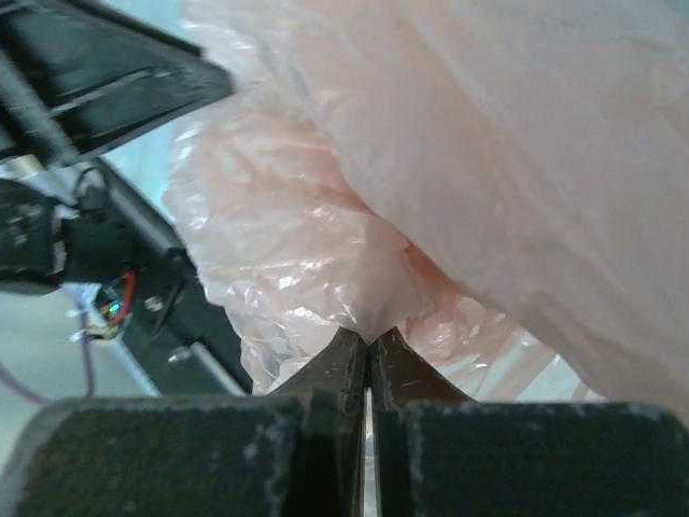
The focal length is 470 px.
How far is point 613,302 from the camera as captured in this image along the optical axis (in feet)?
0.743

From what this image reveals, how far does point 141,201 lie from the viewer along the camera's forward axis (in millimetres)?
485

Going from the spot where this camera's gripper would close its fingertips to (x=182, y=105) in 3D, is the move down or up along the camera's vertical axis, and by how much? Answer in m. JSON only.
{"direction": "up", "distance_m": 0.091}

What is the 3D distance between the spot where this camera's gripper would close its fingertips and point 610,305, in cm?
15.0

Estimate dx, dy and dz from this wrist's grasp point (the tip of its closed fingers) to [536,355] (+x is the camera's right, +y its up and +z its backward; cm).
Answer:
(10.2, -3.8, -10.6)

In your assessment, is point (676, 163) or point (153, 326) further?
point (153, 326)

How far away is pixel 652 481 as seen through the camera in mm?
30

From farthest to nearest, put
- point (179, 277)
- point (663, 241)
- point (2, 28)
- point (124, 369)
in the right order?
1. point (124, 369)
2. point (179, 277)
3. point (663, 241)
4. point (2, 28)

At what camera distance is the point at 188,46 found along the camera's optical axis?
0.717 feet

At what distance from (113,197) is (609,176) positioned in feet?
1.521

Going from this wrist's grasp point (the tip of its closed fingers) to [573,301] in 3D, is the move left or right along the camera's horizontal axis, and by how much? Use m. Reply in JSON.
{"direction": "right", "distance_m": 0.107}

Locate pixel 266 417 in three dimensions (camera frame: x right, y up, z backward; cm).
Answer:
(-0.6, -1.2, -3.4)

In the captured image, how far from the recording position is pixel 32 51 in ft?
0.649

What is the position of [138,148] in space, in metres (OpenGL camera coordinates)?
(-0.218, 0.117, -0.503)

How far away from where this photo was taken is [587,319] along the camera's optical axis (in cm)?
22.5

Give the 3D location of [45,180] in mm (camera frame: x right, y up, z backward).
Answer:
(-339, 89, -543)

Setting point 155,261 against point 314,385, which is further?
point 155,261

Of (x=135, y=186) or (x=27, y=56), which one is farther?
(x=135, y=186)

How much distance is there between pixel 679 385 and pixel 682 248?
6.8 centimetres

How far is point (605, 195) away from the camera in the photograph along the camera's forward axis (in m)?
0.234

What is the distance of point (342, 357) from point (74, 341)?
0.539 metres

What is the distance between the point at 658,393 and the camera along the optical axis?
22.2cm

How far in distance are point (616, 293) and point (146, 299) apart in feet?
1.340

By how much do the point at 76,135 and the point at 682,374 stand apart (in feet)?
1.019

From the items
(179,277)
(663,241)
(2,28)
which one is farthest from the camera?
(179,277)

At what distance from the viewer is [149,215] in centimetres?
47.2

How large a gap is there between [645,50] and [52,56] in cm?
28.8
